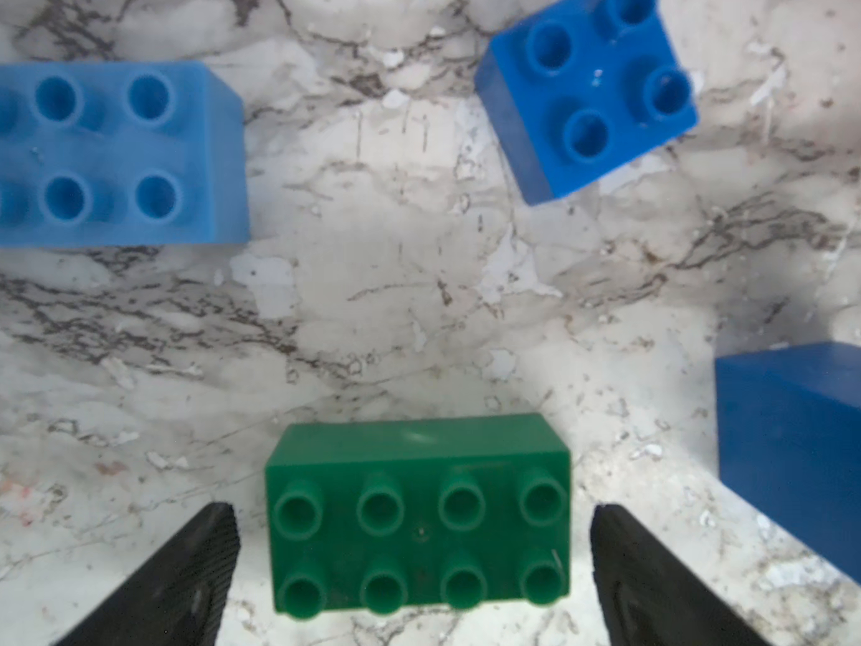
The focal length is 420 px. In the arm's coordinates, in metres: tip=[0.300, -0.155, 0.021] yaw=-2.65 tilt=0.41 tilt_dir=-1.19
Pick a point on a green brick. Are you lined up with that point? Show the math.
Green brick: pixel (417, 515)
Spot straight below the gripper: (408, 521)
Offset right in the picture ~ 0.002 m
Offset up in the picture ~ 0.007 m
Picture right, in the arm's axes = (cos(yaw), sin(yaw)) = (cos(-2.65), sin(-2.65)) = (-0.882, -0.472)
Picture up, in the arm's axes = (-sin(yaw), cos(yaw)) = (0.472, -0.882)
Move = offset right * picture right + offset up * picture up = 0.002 * (-0.882, -0.472) + 0.007 * (0.472, -0.882) = (0.002, -0.007) m
New position = tip + move = (0.300, -0.155) + (0.002, -0.007) = (0.302, -0.162) m
Length of the move = sqrt(0.002**2 + (-0.007)**2) = 0.007 m
Lined up (within 0.02 m)? 0.007 < 0.02, so yes
